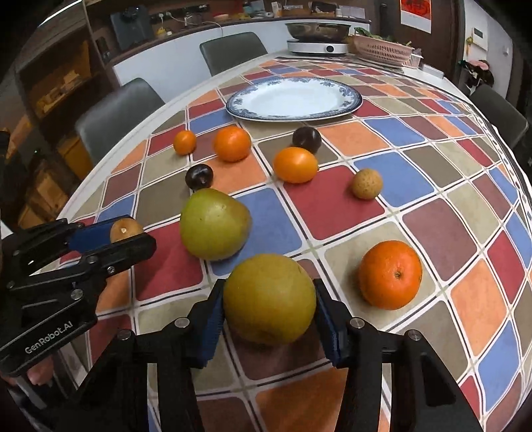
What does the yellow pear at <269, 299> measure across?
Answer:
4.6 centimetres
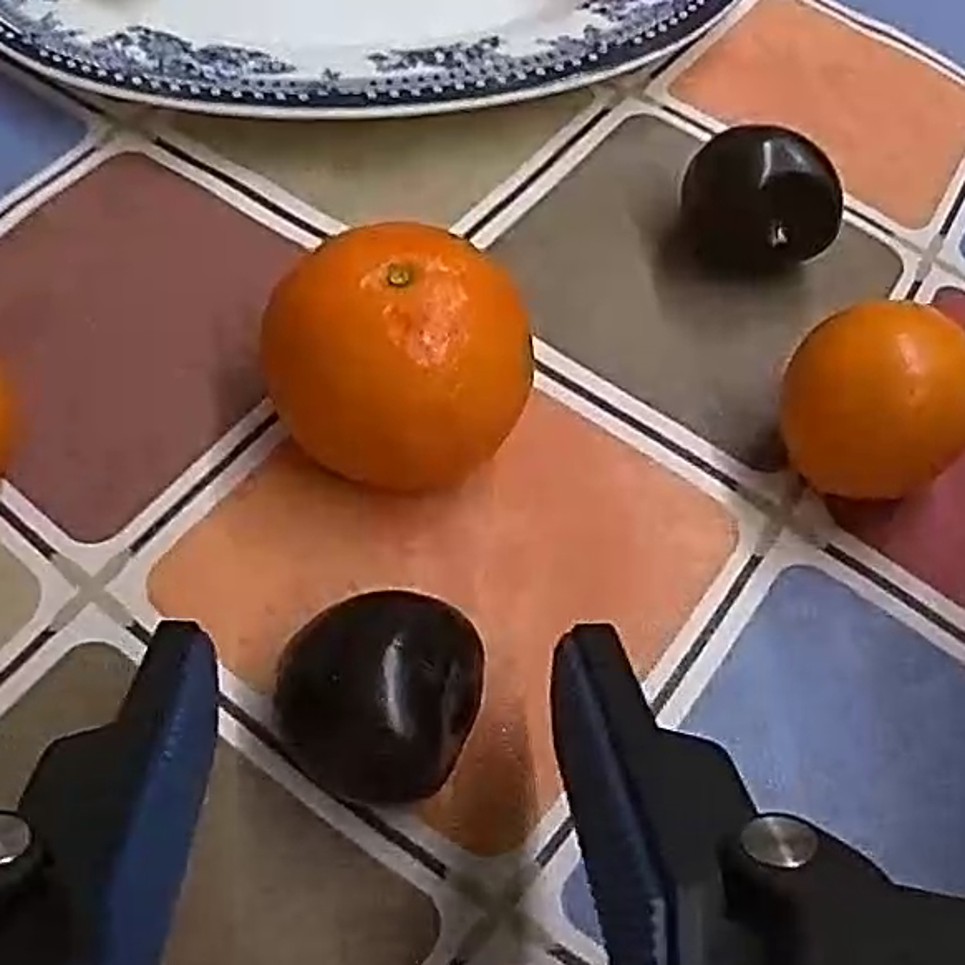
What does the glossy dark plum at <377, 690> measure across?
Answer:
2.5 centimetres
